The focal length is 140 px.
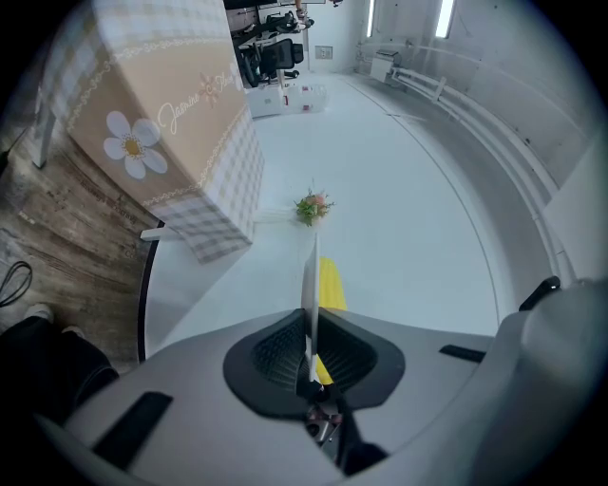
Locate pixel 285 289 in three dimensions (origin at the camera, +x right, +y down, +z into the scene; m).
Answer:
(-0.081, 0.211, 0.566)

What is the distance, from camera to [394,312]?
1.636 ft

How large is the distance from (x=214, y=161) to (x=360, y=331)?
1.648ft

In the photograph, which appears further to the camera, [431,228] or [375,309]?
[431,228]

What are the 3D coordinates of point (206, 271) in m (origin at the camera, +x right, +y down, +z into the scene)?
(-0.475, 0.166, 0.604)

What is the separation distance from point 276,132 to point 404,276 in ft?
4.981

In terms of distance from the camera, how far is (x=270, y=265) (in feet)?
2.010

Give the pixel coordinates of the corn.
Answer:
(330, 283)

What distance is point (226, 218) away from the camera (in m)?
0.444

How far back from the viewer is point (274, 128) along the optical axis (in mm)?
1234

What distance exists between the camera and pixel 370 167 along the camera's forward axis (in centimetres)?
89.2

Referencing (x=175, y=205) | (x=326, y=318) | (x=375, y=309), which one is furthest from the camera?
(x=375, y=309)

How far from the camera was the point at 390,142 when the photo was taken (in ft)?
3.529

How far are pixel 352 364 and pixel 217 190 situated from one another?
48.0cm

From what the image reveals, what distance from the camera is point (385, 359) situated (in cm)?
4.4

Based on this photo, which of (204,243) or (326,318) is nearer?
(326,318)

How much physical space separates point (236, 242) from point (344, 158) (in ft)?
2.928

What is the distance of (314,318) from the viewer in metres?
0.094
